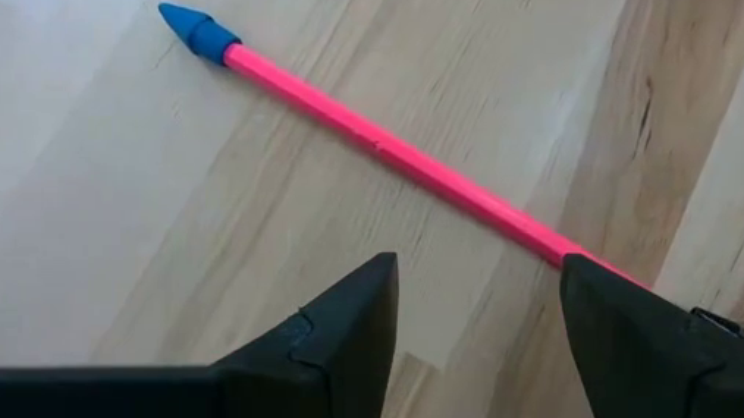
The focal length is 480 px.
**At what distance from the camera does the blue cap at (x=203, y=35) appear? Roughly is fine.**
roughly 14 centimetres

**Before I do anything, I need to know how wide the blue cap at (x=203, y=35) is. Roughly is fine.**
roughly 1 centimetre

